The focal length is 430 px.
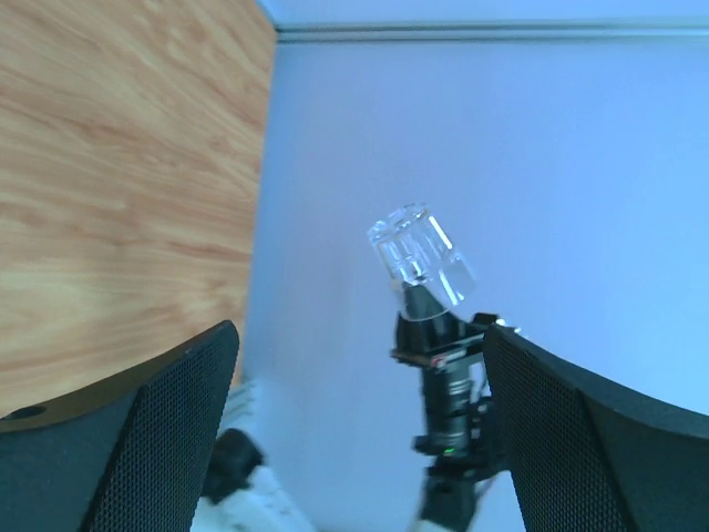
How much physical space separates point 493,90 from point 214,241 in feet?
1.918

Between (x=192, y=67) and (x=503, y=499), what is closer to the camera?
(x=192, y=67)

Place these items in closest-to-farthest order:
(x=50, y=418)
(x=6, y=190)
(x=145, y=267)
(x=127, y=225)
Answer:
(x=50, y=418) < (x=6, y=190) < (x=127, y=225) < (x=145, y=267)

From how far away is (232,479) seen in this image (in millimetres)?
540

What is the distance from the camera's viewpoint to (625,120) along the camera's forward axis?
2.522ft

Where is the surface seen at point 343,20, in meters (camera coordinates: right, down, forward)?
(-0.036, -0.491, 0.846)

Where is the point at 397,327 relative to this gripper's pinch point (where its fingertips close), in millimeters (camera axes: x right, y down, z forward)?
(39, 43, 324)

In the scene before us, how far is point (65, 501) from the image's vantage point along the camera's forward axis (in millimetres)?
64

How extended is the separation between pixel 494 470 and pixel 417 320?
191mm

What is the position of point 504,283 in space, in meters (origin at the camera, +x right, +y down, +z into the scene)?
(0.266, 0.026, 0.807)

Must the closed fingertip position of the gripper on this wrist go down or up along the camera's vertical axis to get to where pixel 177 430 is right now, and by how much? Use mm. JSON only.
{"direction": "down", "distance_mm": 17}

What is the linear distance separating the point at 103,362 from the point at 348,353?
459 millimetres

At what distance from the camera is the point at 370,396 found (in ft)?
2.799

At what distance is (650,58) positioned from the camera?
2.498 ft

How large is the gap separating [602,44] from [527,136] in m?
0.208

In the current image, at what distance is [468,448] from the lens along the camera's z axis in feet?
1.554

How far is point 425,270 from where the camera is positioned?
1.387ft

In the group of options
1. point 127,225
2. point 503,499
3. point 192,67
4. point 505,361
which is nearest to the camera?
point 505,361

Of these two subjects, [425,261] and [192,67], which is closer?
[425,261]

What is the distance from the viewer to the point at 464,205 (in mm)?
825

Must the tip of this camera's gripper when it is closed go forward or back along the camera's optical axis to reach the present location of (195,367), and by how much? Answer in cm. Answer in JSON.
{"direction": "back", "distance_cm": 3.8}

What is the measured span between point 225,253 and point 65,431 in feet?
2.353

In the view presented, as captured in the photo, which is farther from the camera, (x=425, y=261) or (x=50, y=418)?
(x=425, y=261)

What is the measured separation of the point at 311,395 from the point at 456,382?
0.481 meters

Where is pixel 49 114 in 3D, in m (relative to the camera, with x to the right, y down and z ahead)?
(-0.297, -0.147, 0.406)

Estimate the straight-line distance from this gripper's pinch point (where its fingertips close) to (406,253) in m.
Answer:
0.274

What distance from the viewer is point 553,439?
3.68 inches
